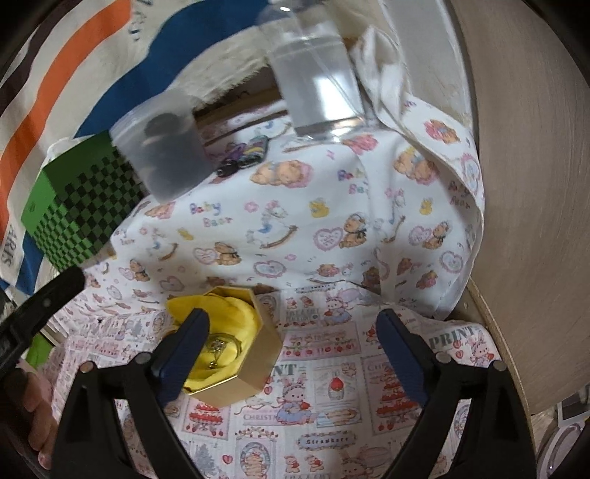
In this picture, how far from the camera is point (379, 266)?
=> I'd say 8.0 inches.
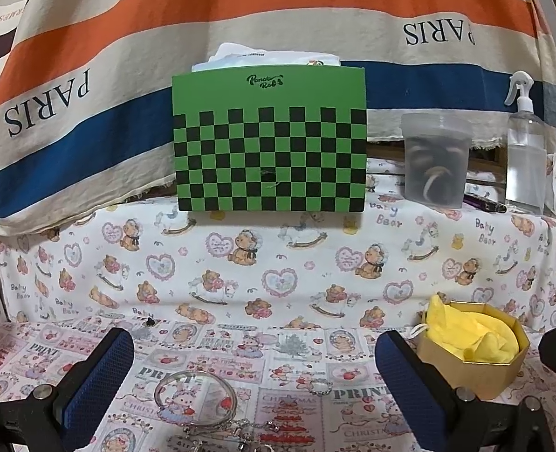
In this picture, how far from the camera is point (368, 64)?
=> I'd say 12.4 inches.
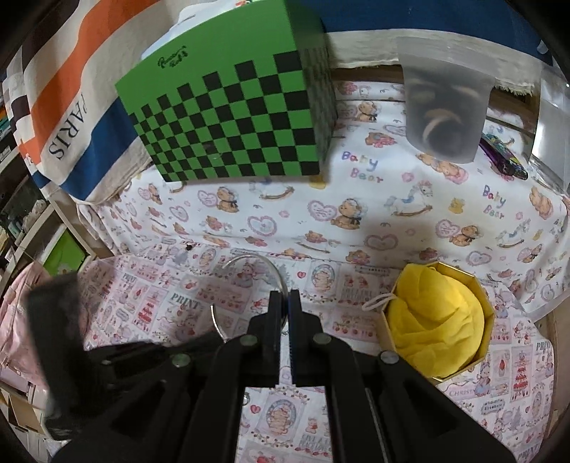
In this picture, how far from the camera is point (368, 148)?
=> I'd say 6.5 inches.
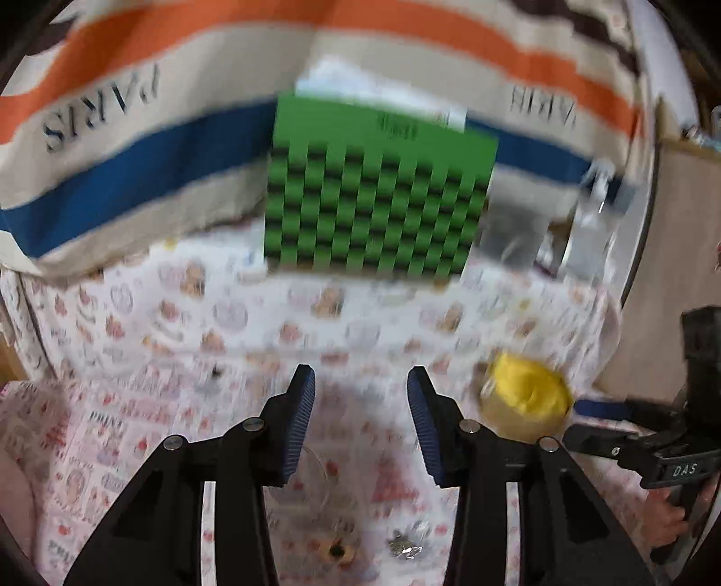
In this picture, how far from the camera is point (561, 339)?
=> I'd say 13.5 inches.
